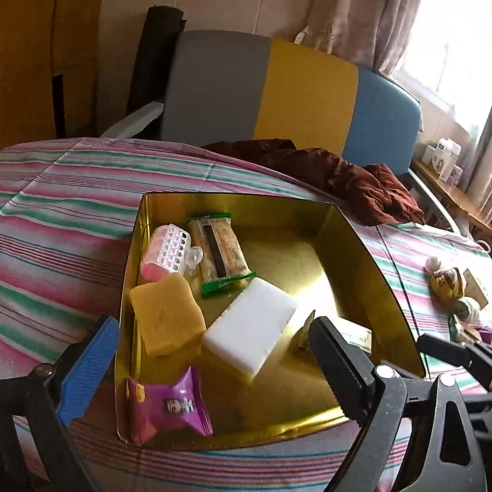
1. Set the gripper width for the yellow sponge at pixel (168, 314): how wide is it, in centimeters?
Around 5.5 cm across.
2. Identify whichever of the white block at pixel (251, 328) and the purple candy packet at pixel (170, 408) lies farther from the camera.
I'd go with the white block.
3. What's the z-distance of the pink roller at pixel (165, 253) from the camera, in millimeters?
Estimated at 257 mm.
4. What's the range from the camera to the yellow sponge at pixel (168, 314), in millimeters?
Looks like 203 mm.
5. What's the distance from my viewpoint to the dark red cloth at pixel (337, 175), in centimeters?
The camera is 45.1 cm from the dark red cloth at pixel (337, 175).
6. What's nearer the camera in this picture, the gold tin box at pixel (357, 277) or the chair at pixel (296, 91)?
The gold tin box is closer.
